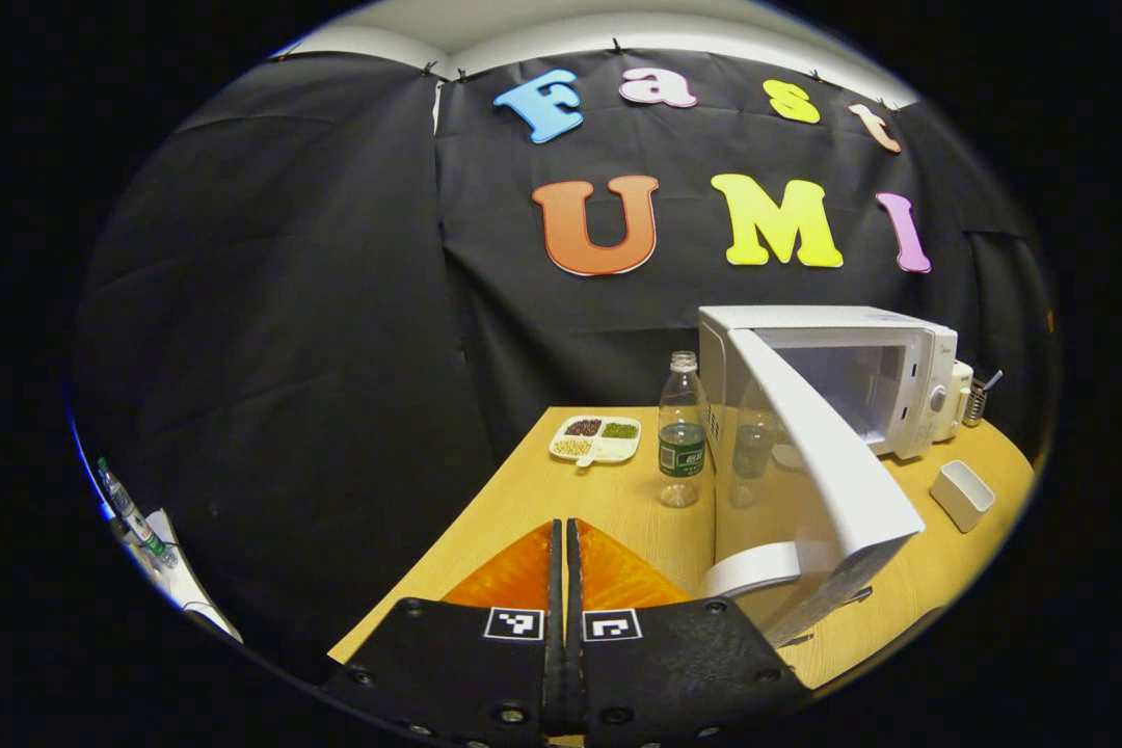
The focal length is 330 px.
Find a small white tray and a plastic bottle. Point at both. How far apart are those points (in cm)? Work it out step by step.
Small white tray: pixel (607, 450), depth ~ 53.6 cm
Plastic bottle: pixel (682, 453), depth ~ 36.1 cm
Difference across the image ~ 7.9 cm
Depth difference = 53.6 - 36.1 = 17.5 cm
Distance = sqrt(difference across the image**2 + depth difference**2) = sqrt(7.9**2 + 17.5**2) = 19.2 cm
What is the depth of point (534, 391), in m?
0.834
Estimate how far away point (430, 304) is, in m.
0.694
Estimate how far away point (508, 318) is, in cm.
77.6
